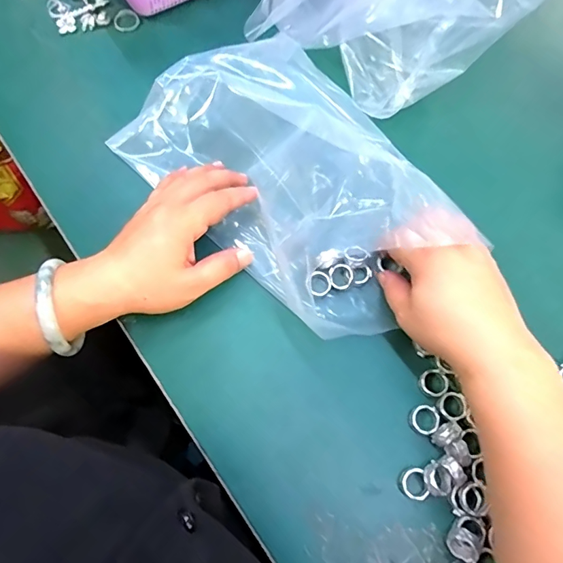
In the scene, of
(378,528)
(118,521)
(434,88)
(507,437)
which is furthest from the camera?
(434,88)

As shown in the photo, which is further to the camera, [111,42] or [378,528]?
[111,42]

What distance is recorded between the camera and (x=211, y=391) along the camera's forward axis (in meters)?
0.312

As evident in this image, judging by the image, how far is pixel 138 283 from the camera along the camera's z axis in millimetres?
288

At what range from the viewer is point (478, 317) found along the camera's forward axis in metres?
0.259

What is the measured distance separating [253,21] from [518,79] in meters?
0.257

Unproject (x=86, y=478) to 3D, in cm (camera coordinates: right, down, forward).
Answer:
(-9.3, 9.4, 20.4)

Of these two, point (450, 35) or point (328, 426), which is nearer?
point (328, 426)

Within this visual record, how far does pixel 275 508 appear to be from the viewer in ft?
0.941

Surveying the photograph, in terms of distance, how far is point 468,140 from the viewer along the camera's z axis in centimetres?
39.5

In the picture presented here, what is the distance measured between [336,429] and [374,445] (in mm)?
29

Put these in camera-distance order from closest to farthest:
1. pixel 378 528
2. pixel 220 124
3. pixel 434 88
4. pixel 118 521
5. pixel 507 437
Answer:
pixel 118 521
pixel 507 437
pixel 378 528
pixel 220 124
pixel 434 88

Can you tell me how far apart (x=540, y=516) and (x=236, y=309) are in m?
0.223

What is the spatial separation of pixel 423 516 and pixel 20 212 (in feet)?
3.453

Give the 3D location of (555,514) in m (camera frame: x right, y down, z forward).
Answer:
(0.134, 0.114, 0.209)

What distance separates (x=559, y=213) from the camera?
0.381m

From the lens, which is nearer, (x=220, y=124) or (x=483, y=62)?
(x=220, y=124)

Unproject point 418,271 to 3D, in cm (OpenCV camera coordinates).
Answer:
(9.0, -0.6, 28.2)

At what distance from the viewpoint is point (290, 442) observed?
0.991 feet

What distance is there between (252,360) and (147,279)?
97 mm

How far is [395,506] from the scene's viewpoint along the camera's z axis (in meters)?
0.293

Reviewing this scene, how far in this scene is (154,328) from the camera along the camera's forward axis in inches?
12.71

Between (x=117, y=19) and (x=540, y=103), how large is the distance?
417mm
